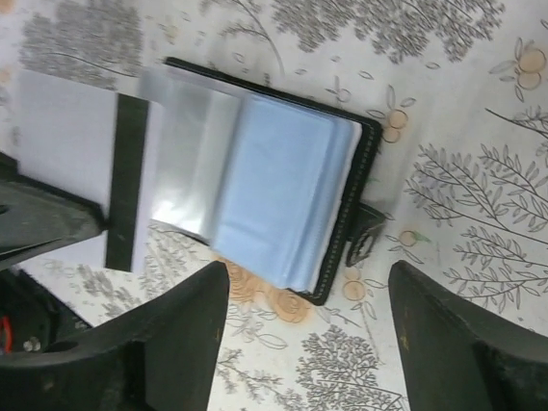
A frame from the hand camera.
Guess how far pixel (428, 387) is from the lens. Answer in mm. 95 millimetres
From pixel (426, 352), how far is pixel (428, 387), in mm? 8 millimetres
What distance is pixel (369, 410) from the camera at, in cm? 22.0 centimetres
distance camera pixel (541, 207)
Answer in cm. 16.7 centimetres
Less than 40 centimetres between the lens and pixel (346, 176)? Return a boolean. true
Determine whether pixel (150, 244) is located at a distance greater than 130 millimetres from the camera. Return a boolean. true
